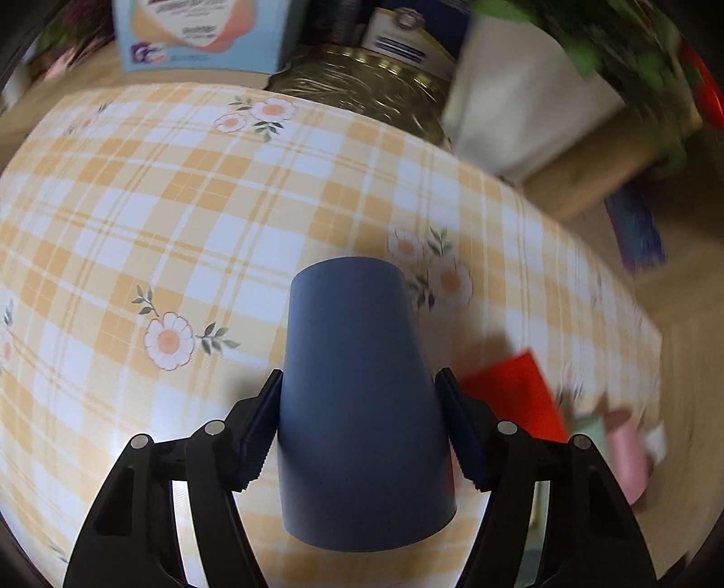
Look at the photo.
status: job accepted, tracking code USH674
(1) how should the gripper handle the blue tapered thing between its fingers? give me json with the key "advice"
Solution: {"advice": "hold it gently around the sides, keep it steady, and don't squeeze too hard"}
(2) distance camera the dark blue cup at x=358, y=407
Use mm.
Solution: 79 millimetres
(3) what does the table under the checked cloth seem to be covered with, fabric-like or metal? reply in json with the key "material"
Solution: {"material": "fabric-like or vinyl sheet"}
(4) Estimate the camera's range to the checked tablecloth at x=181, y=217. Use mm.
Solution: 142 millimetres
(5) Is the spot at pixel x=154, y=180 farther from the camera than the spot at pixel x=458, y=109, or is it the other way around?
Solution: The spot at pixel x=458, y=109
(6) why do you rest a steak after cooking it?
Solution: so the juices stay in
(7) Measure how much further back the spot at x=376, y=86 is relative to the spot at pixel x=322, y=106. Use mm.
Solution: 76 millimetres
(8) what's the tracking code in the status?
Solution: USH674
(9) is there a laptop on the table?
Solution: no, there isn't one
